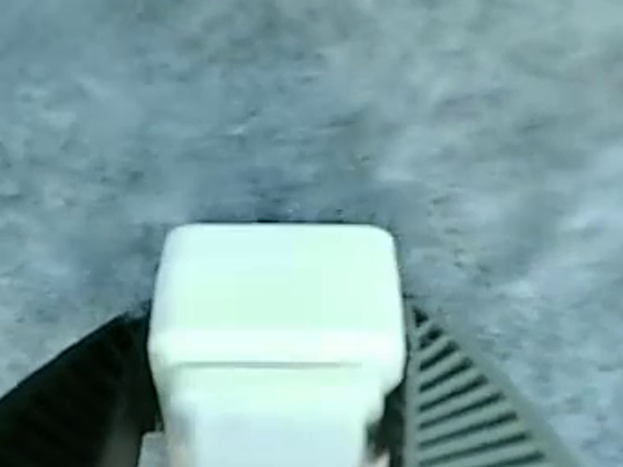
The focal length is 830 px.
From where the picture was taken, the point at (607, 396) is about 12.3 cm away.
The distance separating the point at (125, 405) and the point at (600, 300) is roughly 6.2 cm.
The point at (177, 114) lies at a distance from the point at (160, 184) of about 1.1 cm.
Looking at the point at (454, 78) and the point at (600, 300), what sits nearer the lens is the point at (454, 78).
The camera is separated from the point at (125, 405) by 10.7 cm.
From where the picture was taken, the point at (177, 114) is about 9.3 cm away.
